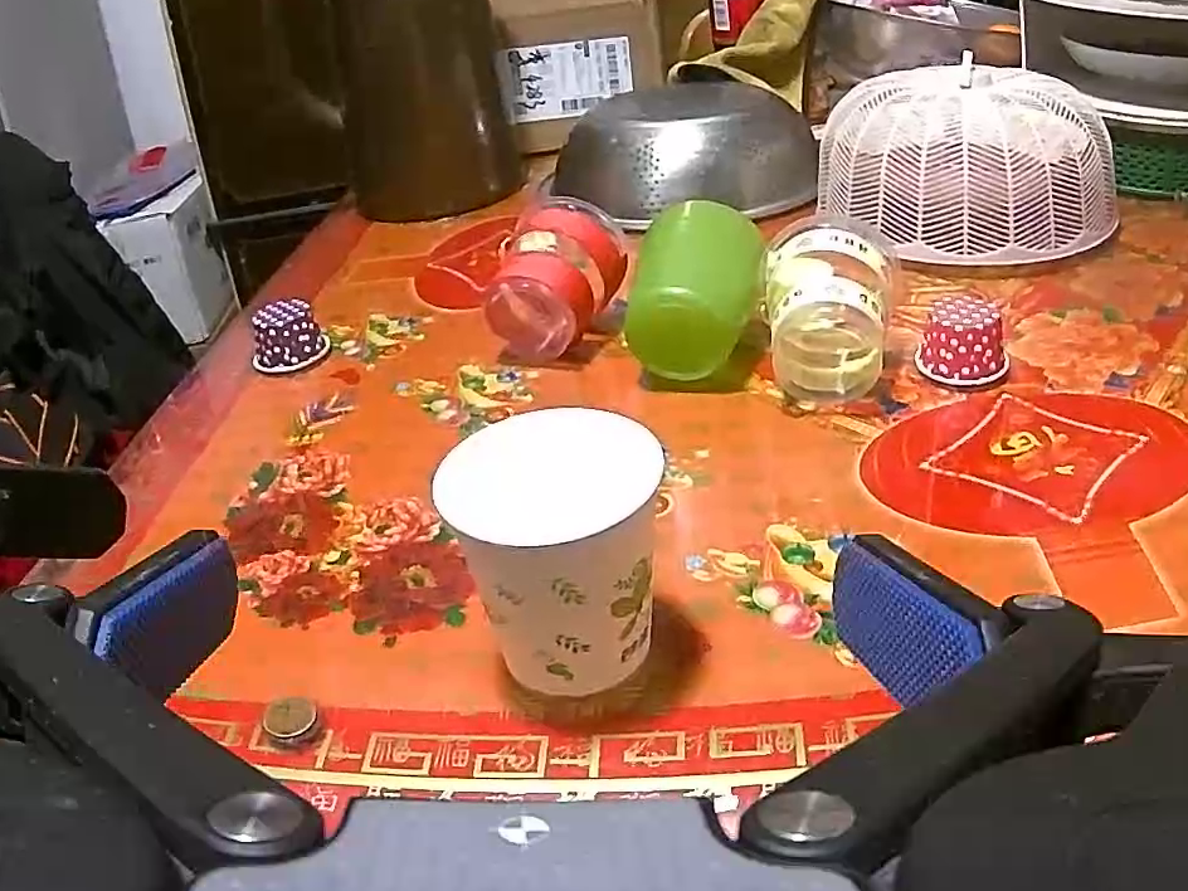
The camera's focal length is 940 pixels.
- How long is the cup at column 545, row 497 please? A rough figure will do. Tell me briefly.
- Approximately 0.09 m.
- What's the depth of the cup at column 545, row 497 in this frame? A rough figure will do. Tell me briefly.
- 0.27 m from the camera.
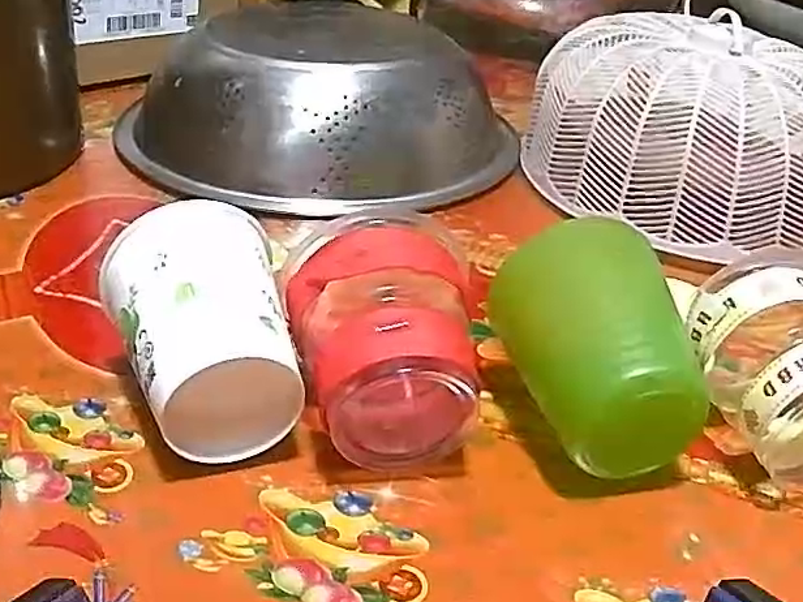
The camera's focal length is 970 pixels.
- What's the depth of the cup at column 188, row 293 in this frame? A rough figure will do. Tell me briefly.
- 0.33 m from the camera.
